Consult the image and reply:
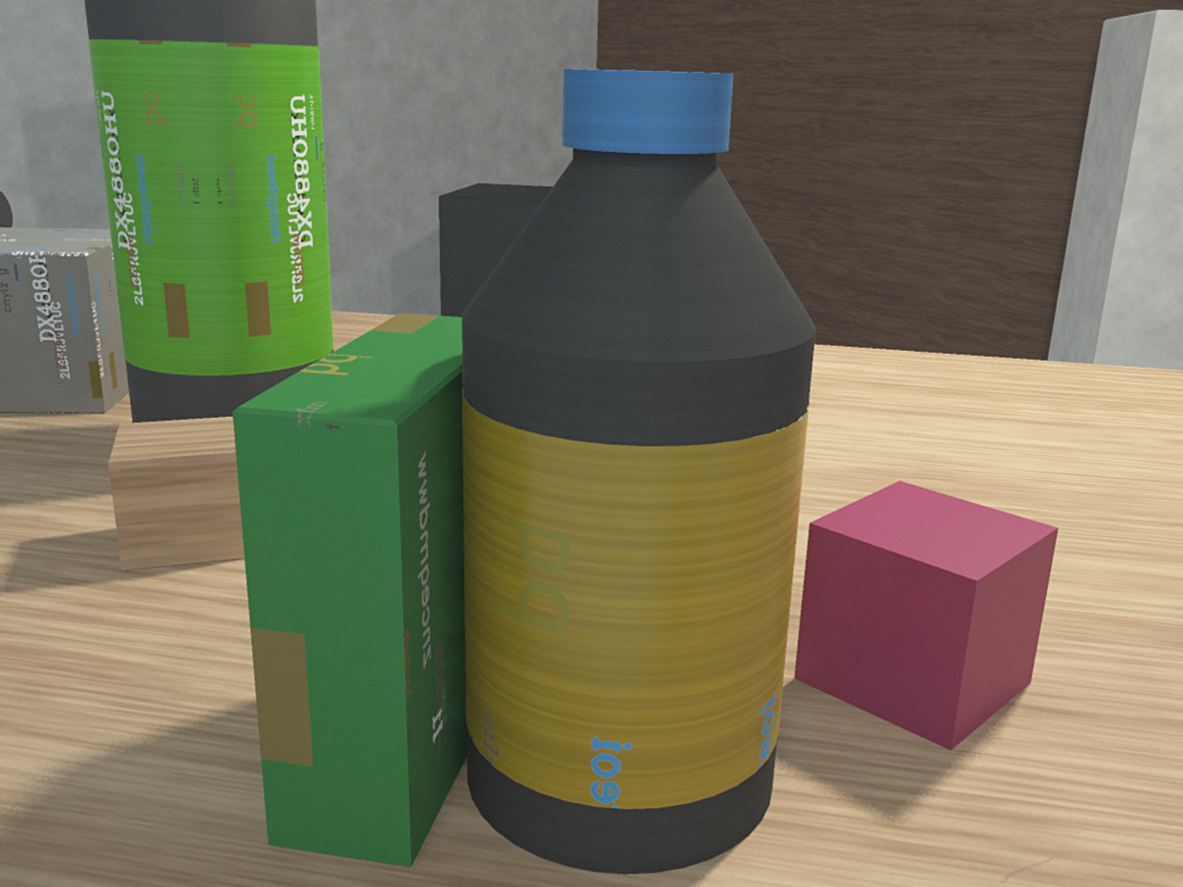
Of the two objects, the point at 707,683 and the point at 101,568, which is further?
the point at 101,568

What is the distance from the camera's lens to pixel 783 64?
3.005 meters

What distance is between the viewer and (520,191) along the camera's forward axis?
2740mm

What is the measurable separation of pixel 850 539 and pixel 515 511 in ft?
0.324

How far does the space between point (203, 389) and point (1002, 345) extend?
8.150ft

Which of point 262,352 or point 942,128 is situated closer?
point 262,352

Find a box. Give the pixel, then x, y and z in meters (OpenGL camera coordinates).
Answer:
(359, 589), at (-0.041, -0.026, -0.192)

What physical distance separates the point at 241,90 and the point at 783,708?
259 millimetres

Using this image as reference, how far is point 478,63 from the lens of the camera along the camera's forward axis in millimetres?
3417

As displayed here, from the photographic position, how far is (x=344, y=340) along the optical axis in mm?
605

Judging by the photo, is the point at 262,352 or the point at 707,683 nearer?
the point at 707,683

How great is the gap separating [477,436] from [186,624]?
142 millimetres

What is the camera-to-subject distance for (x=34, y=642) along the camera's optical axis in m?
0.287

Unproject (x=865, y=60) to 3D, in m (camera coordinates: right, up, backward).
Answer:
(0.691, 0.968, -2.782)

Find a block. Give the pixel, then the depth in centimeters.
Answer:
(923, 608), 24.9 centimeters

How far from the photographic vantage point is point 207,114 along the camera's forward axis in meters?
0.358

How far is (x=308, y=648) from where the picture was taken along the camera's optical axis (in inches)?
7.80

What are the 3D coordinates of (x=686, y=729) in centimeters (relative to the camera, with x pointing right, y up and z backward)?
(1.7, -5.3, -20.2)

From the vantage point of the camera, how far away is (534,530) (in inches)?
7.59
